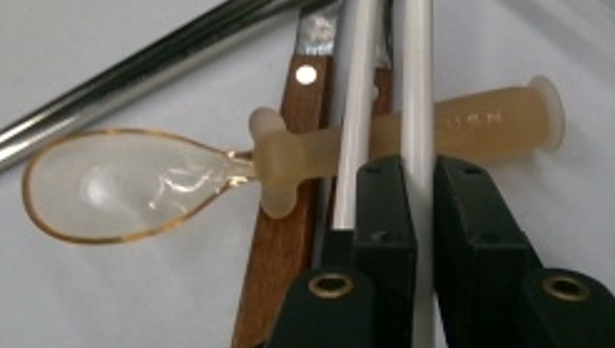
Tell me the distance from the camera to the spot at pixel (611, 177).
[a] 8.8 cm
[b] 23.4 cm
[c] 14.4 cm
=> c
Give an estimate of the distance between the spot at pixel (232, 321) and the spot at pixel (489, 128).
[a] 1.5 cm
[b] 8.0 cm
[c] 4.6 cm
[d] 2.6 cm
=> b
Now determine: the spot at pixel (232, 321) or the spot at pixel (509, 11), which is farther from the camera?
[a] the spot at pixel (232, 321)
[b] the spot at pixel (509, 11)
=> b
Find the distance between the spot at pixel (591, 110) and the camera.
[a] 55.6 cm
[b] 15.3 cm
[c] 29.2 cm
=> b
